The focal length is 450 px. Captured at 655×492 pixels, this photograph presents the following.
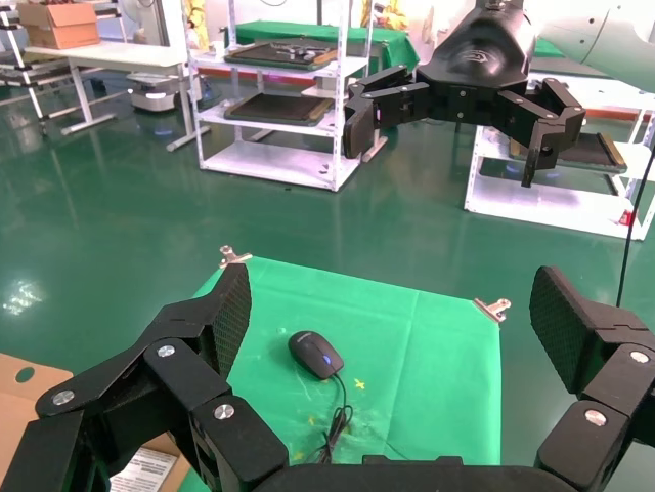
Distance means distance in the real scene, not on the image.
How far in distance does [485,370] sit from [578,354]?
2.152 ft

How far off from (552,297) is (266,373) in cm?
63.0

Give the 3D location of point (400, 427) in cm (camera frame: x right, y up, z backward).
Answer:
(10.6, -26.3, -63.2)

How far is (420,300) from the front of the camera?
2.847 ft

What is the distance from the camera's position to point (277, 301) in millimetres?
861

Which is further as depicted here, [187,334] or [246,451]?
[187,334]

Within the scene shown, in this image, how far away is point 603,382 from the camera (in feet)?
0.294

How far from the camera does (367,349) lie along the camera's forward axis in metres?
0.761

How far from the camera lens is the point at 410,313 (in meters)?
0.837

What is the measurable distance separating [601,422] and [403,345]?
0.708 m

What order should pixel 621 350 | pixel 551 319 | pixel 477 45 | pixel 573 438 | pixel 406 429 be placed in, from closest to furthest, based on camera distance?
pixel 573 438, pixel 621 350, pixel 551 319, pixel 477 45, pixel 406 429

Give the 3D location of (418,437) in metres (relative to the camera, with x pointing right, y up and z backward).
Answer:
(0.129, -0.272, -0.619)

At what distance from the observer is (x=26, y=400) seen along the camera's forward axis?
0.666 metres

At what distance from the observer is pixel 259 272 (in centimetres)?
93.9

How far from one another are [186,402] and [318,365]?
2.071 ft

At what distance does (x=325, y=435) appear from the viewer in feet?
2.049

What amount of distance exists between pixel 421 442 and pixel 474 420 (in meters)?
0.092

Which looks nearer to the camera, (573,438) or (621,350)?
(573,438)

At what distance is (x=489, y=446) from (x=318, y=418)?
246 mm

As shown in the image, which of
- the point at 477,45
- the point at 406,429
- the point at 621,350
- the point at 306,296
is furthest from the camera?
the point at 306,296

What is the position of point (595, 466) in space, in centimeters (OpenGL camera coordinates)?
(4.4, -3.7, -6.9)

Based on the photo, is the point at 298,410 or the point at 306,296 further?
the point at 306,296

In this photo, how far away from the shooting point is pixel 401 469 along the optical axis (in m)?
0.070
